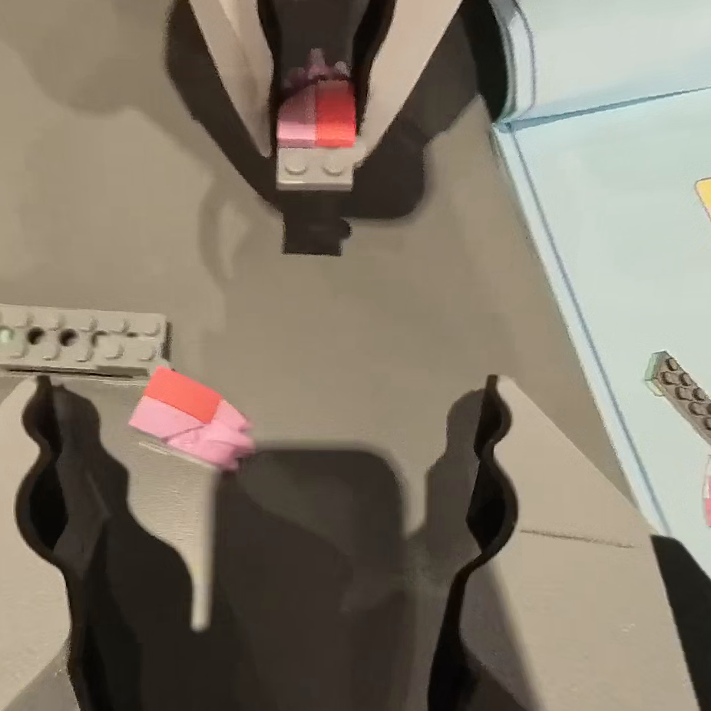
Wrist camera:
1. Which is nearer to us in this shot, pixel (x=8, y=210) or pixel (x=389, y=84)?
pixel (x=389, y=84)
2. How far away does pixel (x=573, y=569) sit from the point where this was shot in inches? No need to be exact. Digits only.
3
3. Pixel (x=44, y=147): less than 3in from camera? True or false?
false
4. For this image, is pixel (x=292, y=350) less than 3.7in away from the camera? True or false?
false
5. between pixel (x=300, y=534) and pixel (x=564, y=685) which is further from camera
pixel (x=300, y=534)
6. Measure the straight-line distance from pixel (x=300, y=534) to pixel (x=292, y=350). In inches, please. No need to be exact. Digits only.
2
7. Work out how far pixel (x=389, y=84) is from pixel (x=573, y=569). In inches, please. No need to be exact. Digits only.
4
